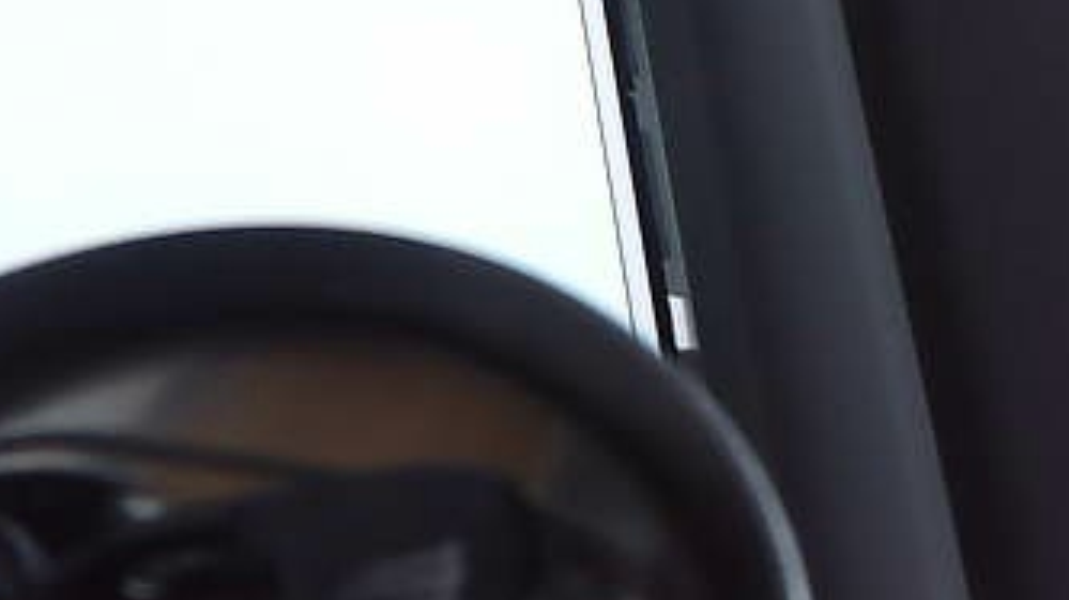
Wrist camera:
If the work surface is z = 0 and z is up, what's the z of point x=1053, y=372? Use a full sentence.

Point x=1053, y=372 is 92 millimeters above the work surface.

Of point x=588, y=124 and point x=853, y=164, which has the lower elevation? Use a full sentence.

The one that's lower is point x=588, y=124.

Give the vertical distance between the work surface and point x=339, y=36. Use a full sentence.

Relative to the work surface, the height of point x=339, y=36 is 0 millimeters.

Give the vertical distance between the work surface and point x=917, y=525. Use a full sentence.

Relative to the work surface, the height of point x=917, y=525 is 42 millimeters.

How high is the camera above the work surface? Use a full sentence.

The lens's height over the work surface is 201 millimeters.

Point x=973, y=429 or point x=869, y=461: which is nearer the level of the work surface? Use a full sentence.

The one that's lower is point x=869, y=461.

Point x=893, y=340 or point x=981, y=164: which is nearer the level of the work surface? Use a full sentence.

The one that's lower is point x=893, y=340.

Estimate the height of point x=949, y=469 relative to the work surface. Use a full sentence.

Measured up from the work surface, point x=949, y=469 is at 50 millimeters.

